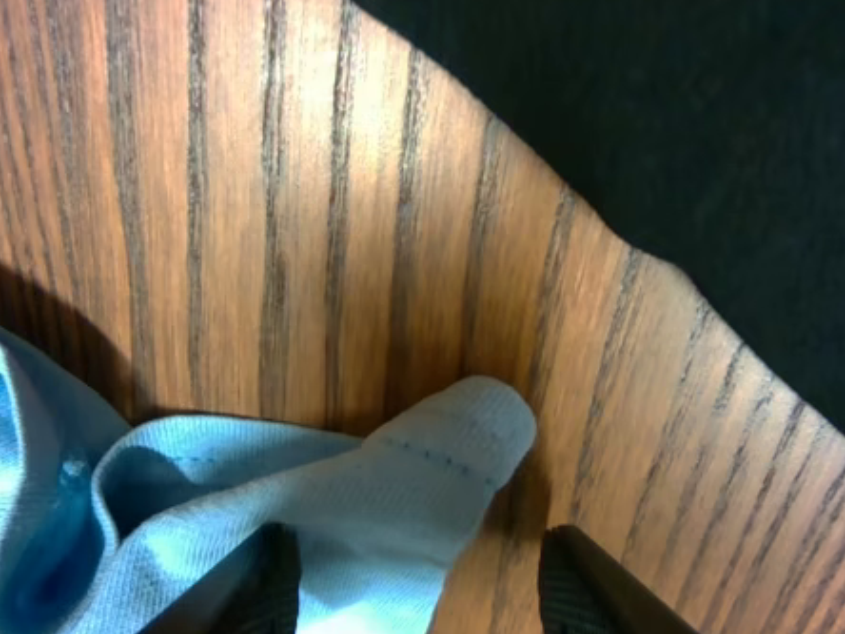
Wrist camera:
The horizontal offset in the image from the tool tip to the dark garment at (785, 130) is 4.2cm to the right.
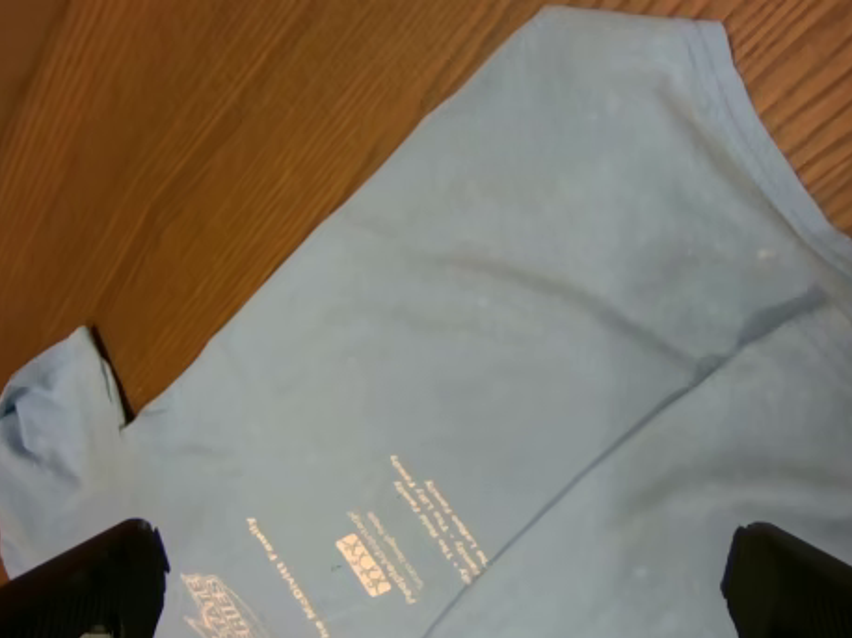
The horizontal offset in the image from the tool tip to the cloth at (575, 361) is 6.3cm to the right.
